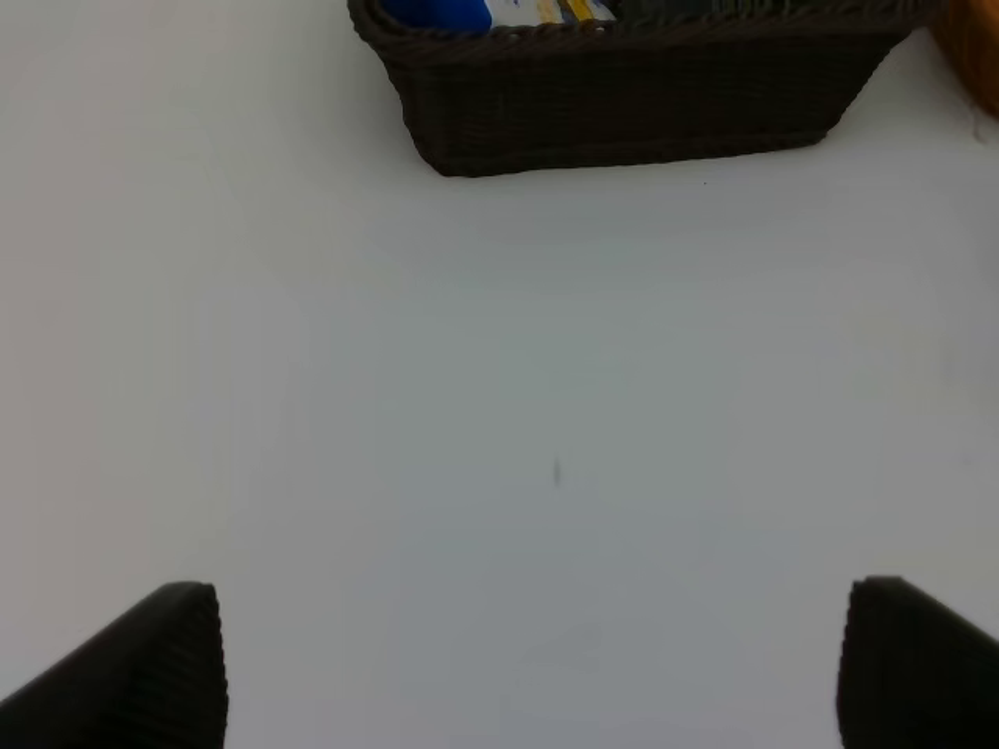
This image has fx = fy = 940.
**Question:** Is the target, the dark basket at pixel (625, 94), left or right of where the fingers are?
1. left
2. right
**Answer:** 2. right

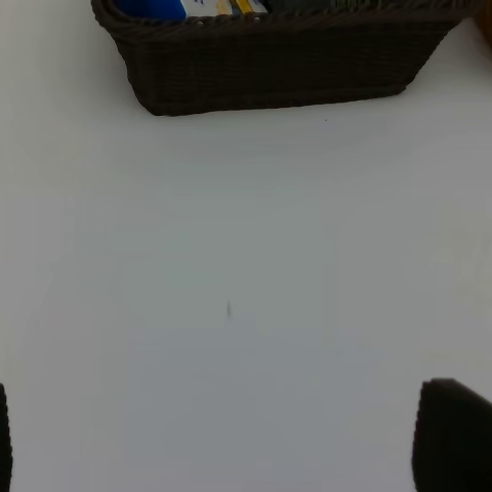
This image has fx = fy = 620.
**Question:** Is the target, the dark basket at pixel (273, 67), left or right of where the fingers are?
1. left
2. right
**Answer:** 2. right

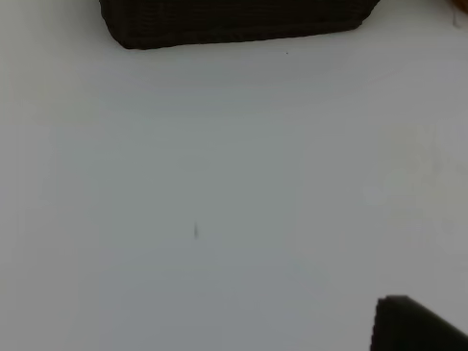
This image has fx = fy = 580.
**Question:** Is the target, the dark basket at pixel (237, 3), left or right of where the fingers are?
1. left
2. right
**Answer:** 2. right

